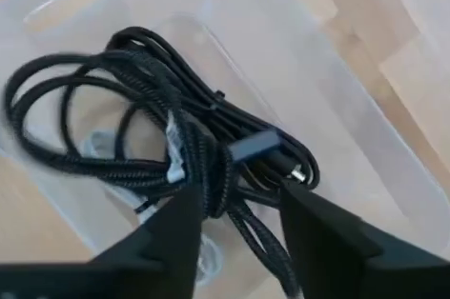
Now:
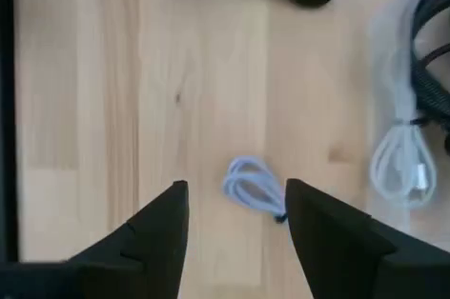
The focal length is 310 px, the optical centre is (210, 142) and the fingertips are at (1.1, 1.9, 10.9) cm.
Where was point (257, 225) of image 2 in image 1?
out of view
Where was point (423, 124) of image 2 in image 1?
[154, 203]
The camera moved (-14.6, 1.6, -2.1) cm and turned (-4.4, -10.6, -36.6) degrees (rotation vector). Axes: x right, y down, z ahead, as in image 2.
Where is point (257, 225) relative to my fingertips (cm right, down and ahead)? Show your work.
Match in image 1: out of view, so can't triangulate
Depth by eye ≈ 22.8 cm
Right of the camera = (x − centre x) × depth ÷ focal length = (257 − 210) × 22.8 ÷ 310 = 3.5 cm
Down from the camera = (y − centre y) × depth ÷ focal length = (225 − 142) × 22.8 ÷ 310 = 6.1 cm
Offset = (right, down, depth) − fingertips = (3.5, 6.1, 22.8) − (1.1, 1.9, 10.9) = (2.4, 4.2, 11.9) cm
Between the fingers? no
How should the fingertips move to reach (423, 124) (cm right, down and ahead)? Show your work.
Match in image 1: (154, 203)
Lens distortion: small
Corrected for the turn = (154, 203) rotated by (4.4, 10.6, 36.6) degrees = (191, 153)
Parallax in x = 191 − 423 = -232 px
Pixels from centre = 191 − 210 = -19 px
Depth = (focal length × move right − pixels from centre × move ahead) ÷ parallax = (310 × (-14.6) − (-19) × (-2.1)) ÷ (-232) = (-4526 − 39.9) ÷ (-232) = -4565.9 ÷ (-232) = 19.7 cm
Right of the camera ≈ 13.7 cm
Down from the camera ≈ -1.2 cm
Offset = (right, down, depth) − fingertips = (13.7, -1.2, 19.7) − (1.1, 1.9, 10.9) = (12.6, -3.1, 8.8) cm
Between the fingers? no
